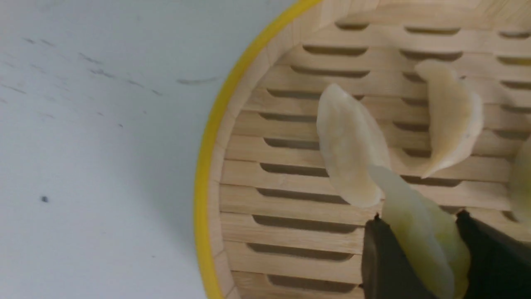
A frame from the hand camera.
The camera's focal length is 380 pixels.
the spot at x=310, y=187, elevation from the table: 1 inch
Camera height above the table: 9 inches
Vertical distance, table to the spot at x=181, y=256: 0 inches
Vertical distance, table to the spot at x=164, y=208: 0 inches
